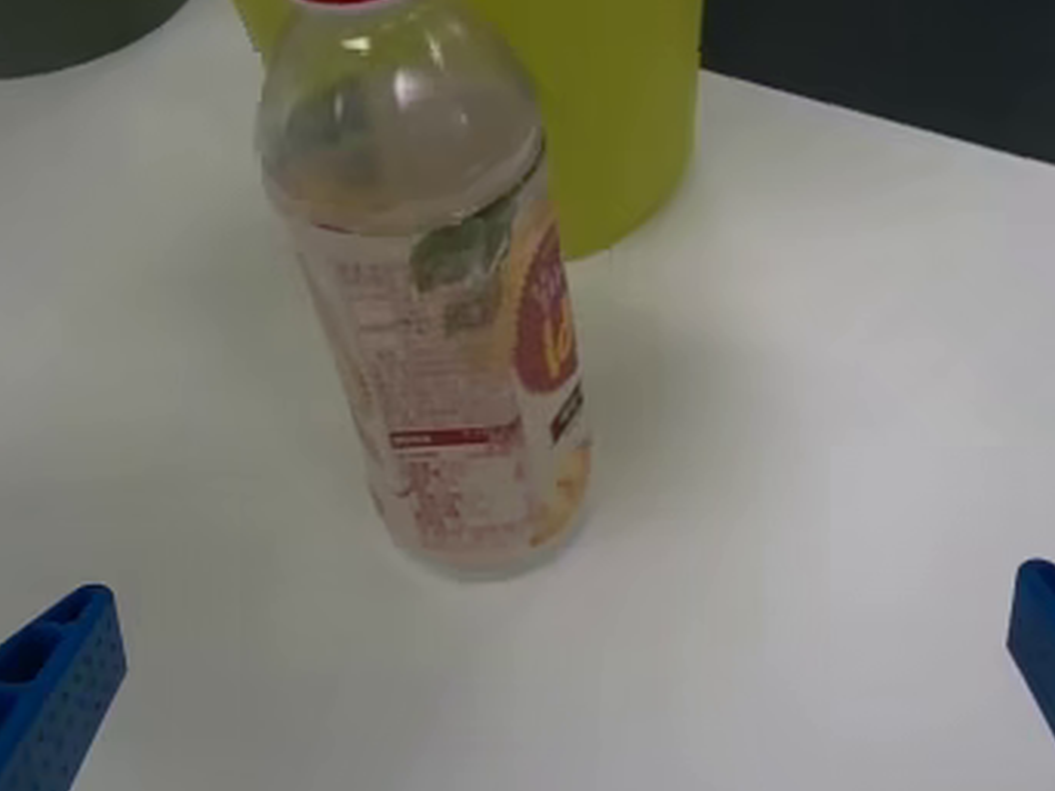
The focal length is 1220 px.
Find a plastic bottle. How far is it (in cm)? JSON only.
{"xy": [425, 220], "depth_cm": 26.4}
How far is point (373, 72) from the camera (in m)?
0.252
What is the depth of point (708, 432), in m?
0.393
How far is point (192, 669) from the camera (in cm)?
34.9
